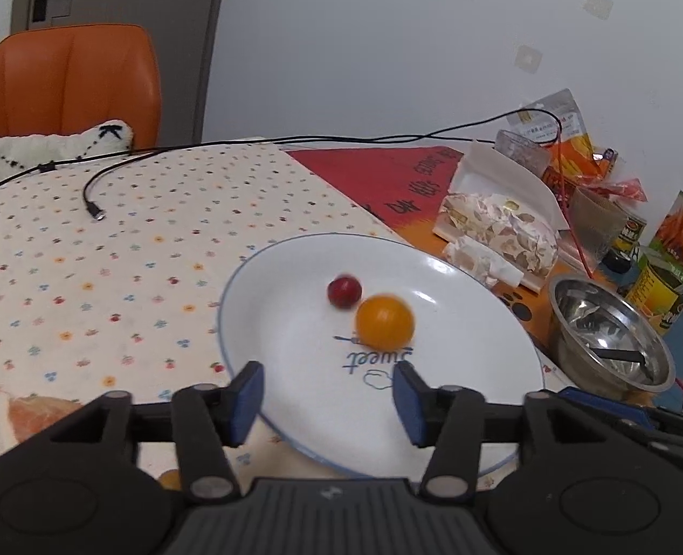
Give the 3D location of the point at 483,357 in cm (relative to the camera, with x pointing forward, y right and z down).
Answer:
(26.6, 10.0, 5.6)

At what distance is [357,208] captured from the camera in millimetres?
434

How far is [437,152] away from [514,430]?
2.445 feet

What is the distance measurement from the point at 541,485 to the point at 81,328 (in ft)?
0.852

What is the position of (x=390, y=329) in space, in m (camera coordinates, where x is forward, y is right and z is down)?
(0.248, 0.030, 0.032)

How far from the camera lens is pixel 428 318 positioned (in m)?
0.300

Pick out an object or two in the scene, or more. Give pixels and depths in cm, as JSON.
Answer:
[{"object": "small red fruit", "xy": [344, 291], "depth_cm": 28.0}, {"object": "orange fruit", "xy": [385, 323], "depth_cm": 24.8}, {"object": "white plate", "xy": [484, 374], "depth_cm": 25.6}]

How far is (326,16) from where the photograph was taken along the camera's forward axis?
100.4 cm

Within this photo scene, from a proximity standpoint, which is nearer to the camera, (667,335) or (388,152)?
(667,335)

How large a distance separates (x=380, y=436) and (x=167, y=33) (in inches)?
67.29

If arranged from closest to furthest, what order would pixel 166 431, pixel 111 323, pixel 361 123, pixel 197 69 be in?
pixel 166 431 → pixel 111 323 → pixel 361 123 → pixel 197 69

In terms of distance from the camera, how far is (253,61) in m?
1.296

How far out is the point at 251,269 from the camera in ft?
0.824

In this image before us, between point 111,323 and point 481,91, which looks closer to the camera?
point 111,323

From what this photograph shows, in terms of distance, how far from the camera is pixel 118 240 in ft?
0.982

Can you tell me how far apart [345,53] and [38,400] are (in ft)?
3.613

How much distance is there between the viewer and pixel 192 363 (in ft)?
0.742

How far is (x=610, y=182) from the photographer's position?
0.575 meters
